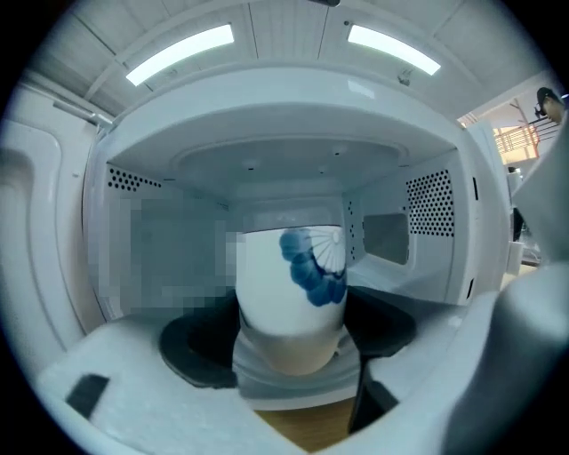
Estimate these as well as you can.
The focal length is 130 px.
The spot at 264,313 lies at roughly 3 inches from the camera.
